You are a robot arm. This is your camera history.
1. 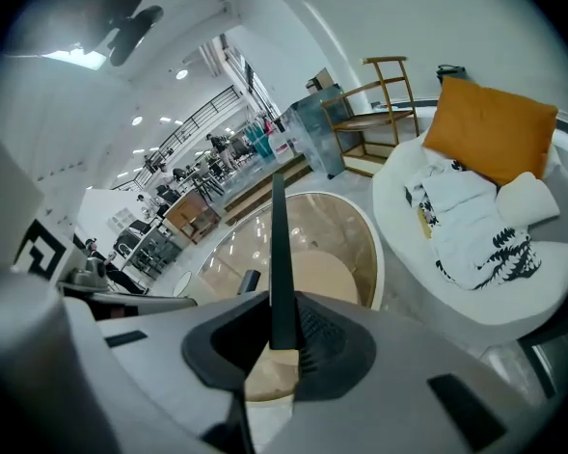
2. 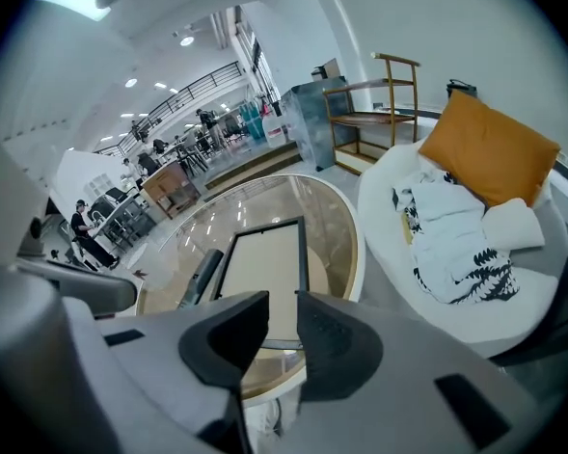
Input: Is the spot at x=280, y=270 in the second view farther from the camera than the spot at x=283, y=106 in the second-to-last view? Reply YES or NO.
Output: NO
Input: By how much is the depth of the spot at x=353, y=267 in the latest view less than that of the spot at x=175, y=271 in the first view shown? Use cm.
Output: 192.3
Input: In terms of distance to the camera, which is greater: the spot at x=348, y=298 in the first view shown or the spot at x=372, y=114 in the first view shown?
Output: spot at x=372, y=114 in the first view shown
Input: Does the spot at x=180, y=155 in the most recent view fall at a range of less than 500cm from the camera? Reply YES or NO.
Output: YES
